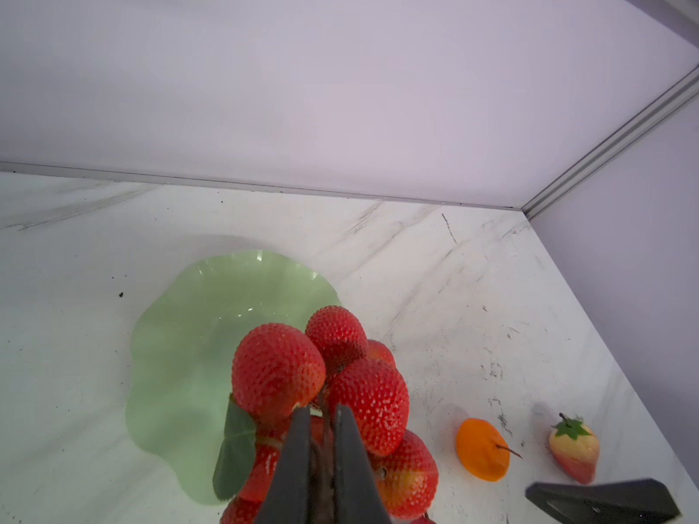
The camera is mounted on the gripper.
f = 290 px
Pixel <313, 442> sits 85 millimeters from the camera.
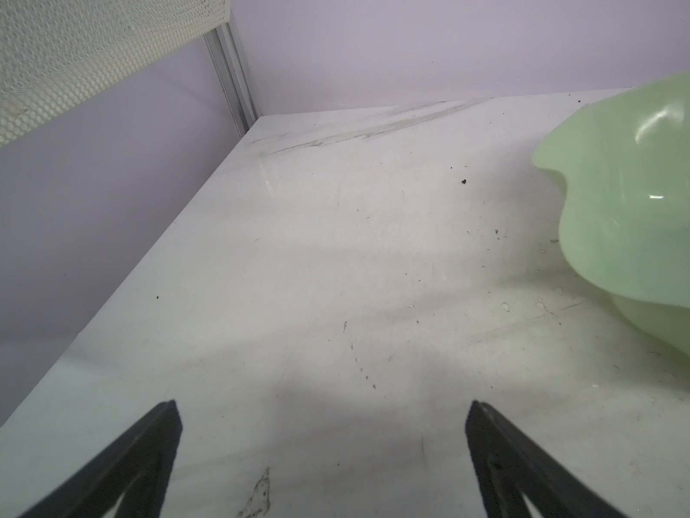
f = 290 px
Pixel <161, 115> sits 326 millimeters from the camera.
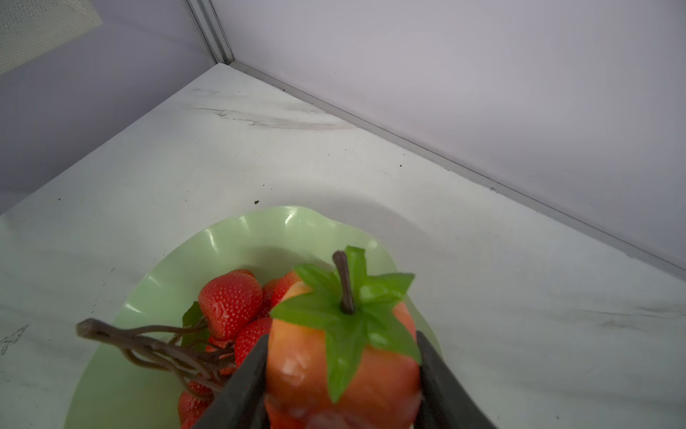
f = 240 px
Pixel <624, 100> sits 182 millimeters from the camera.
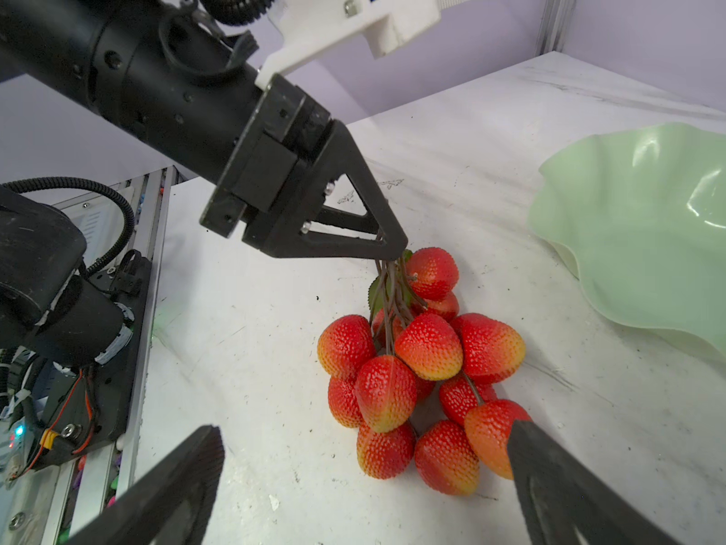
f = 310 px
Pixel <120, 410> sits 256 millimeters from the camera.
